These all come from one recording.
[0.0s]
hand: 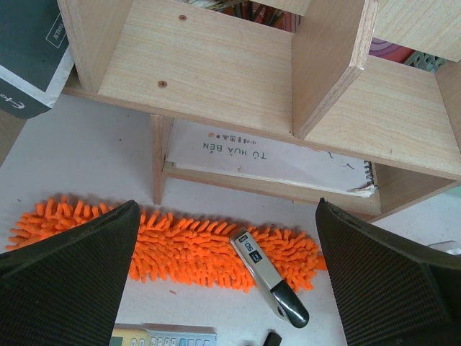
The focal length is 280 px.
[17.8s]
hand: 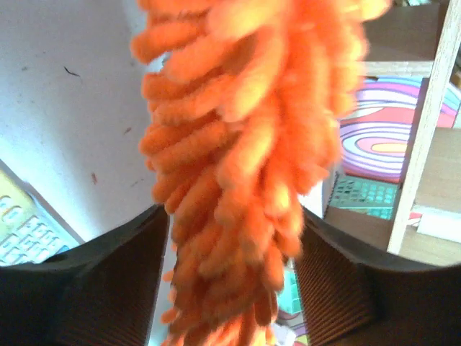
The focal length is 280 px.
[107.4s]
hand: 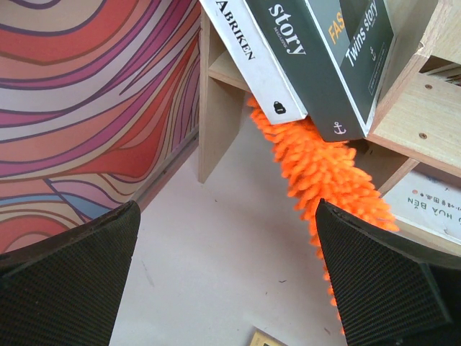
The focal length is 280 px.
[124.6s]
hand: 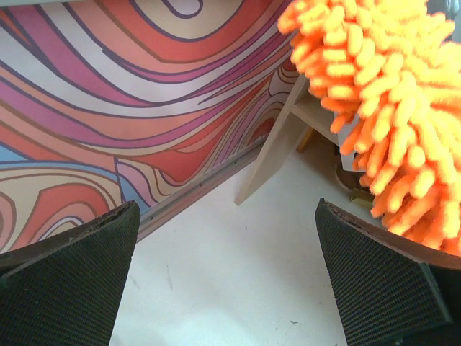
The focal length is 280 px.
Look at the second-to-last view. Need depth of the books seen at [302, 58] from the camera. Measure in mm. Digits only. 215
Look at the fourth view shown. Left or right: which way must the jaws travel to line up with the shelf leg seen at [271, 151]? right
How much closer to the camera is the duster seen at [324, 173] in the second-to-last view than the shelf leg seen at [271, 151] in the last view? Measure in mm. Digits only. 179
